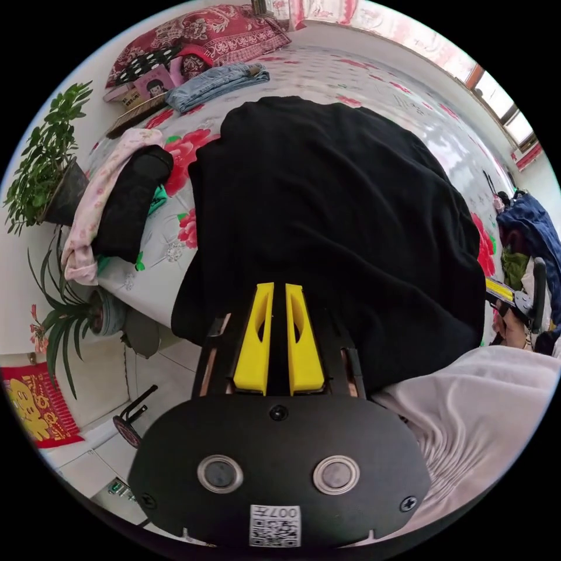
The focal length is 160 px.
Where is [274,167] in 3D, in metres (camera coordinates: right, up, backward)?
(-0.012, 0.178, -0.211)

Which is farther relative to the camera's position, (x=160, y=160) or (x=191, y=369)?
(x=191, y=369)

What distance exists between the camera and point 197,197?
21.9cm

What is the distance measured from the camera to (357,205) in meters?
0.207

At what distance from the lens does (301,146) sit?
0.220m

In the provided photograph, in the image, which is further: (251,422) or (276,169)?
(276,169)

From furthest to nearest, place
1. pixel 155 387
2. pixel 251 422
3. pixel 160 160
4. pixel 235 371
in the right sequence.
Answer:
pixel 155 387 → pixel 160 160 → pixel 235 371 → pixel 251 422

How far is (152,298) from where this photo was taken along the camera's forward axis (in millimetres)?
213

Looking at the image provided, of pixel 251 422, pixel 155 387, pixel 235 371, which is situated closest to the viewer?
pixel 251 422

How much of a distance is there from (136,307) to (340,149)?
46.6cm

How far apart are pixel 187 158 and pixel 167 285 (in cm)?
26.1

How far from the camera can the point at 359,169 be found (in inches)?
8.29

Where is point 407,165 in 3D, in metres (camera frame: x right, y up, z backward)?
(0.250, 0.242, -0.219)

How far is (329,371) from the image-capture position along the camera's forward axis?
0.064 meters

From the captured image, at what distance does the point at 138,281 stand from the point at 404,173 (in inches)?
20.42

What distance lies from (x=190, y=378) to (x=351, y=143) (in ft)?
4.623

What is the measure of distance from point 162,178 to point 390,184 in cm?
39.5

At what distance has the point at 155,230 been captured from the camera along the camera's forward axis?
0.224 meters

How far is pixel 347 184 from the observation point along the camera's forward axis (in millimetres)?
212

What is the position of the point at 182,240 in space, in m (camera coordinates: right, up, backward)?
(-0.156, 0.069, -0.220)

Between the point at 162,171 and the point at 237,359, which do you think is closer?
the point at 237,359

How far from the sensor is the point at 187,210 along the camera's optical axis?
0.745ft

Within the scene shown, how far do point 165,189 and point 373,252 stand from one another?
375mm
